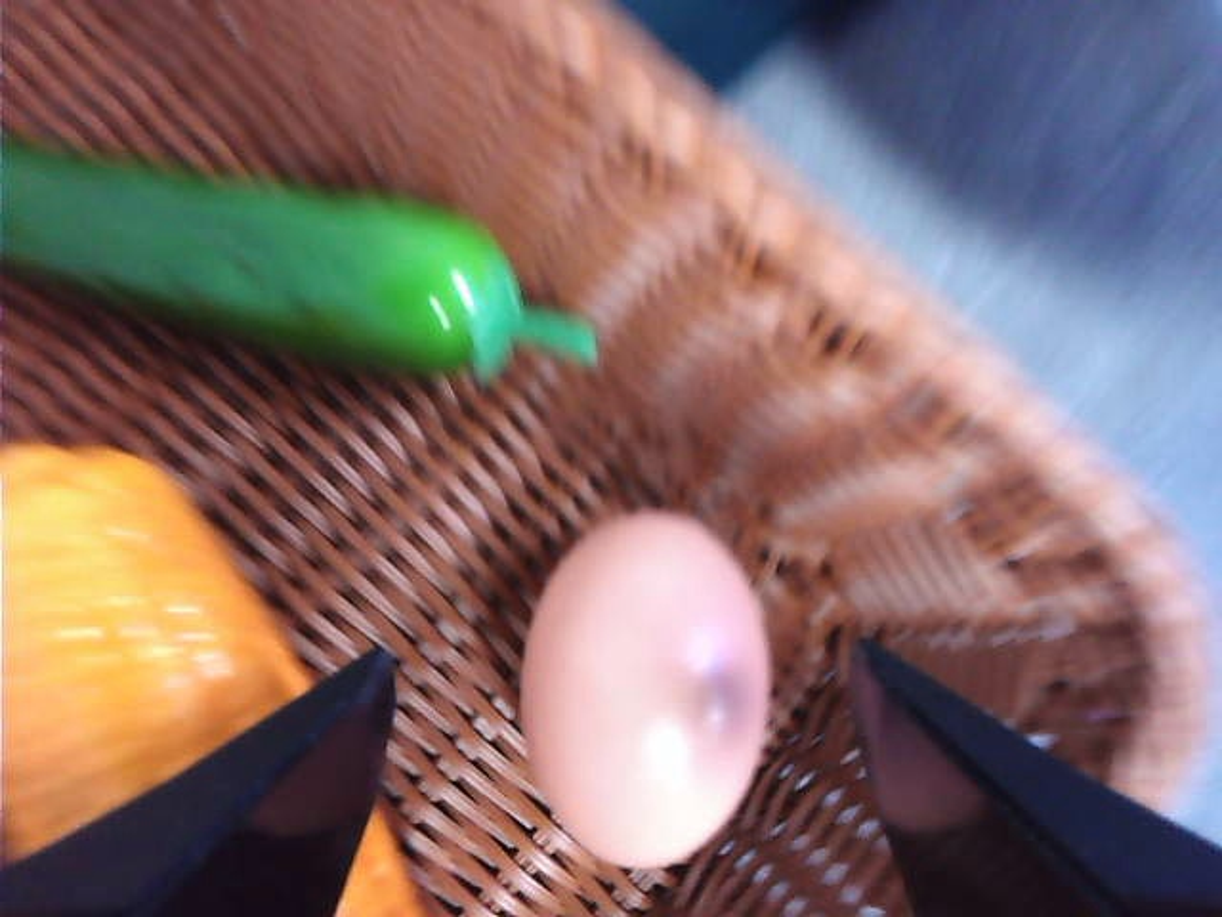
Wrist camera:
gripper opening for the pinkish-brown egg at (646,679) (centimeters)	4.3
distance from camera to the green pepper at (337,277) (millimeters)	150
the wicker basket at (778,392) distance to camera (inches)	6.3
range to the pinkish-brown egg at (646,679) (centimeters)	14.5
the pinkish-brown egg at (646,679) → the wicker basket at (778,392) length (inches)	2.2
